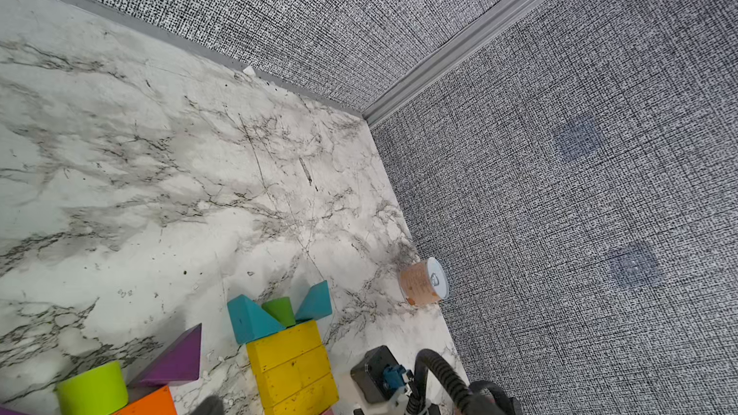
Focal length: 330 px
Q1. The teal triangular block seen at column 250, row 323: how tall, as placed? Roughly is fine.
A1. about 29mm

